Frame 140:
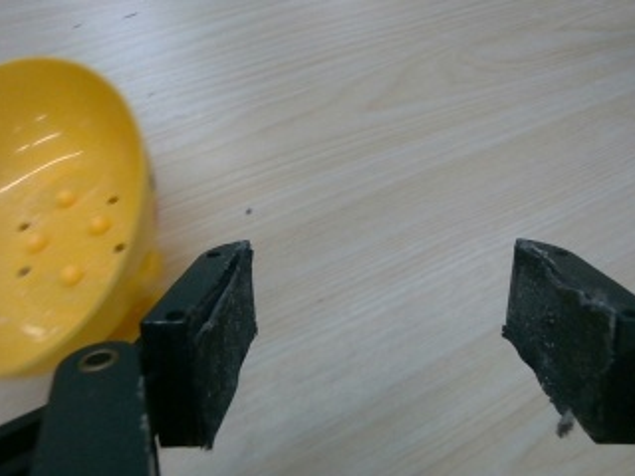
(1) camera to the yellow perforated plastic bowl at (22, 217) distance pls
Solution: The range from the camera to the yellow perforated plastic bowl at (22, 217) is 5.8 in.
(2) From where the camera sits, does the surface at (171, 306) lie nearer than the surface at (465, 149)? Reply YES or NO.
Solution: YES
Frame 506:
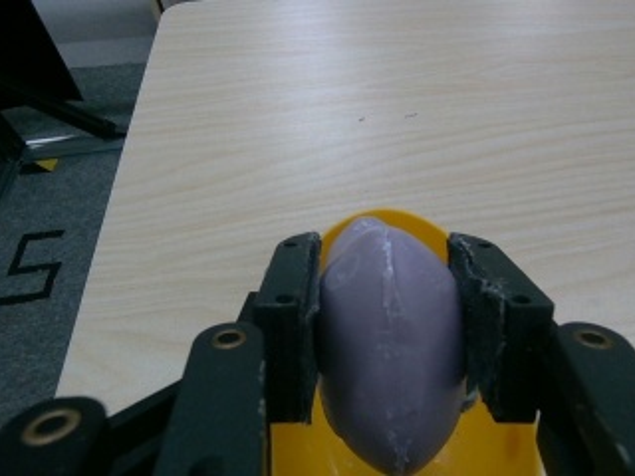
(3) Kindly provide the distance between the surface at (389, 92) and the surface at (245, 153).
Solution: A straight line from the surface at (389, 92) to the surface at (245, 153) would be 4.4 in long.
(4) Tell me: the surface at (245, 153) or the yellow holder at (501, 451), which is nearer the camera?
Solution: Between the surface at (245, 153) and the yellow holder at (501, 451), the one closer to the camera is the yellow holder at (501, 451).
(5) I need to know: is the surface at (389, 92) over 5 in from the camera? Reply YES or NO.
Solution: YES
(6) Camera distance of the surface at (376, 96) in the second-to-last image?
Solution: The surface at (376, 96) in the second-to-last image sits 9.9 in from the camera.
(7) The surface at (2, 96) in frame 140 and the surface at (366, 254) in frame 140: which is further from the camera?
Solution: When the surface at (2, 96) in frame 140 and the surface at (366, 254) in frame 140 are compared by camera distance, the farther is the surface at (366, 254) in frame 140.
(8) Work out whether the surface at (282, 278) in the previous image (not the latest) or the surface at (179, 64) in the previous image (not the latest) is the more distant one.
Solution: Of the surface at (282, 278) in the previous image (not the latest) and the surface at (179, 64) in the previous image (not the latest), the one farther from the camera is the surface at (179, 64) in the previous image (not the latest).
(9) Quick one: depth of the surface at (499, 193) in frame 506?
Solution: The surface at (499, 193) in frame 506 lies at roughly 9.3 in from the camera.
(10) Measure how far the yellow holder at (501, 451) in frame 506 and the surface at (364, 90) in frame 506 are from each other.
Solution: The yellow holder at (501, 451) in frame 506 and the surface at (364, 90) in frame 506 sit about 9.4 in from each other.
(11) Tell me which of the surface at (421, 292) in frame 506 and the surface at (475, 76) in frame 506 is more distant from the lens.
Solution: Checking the surface at (421, 292) in frame 506 against the surface at (475, 76) in frame 506, the farther from the camera turns out to be the surface at (475, 76) in frame 506.
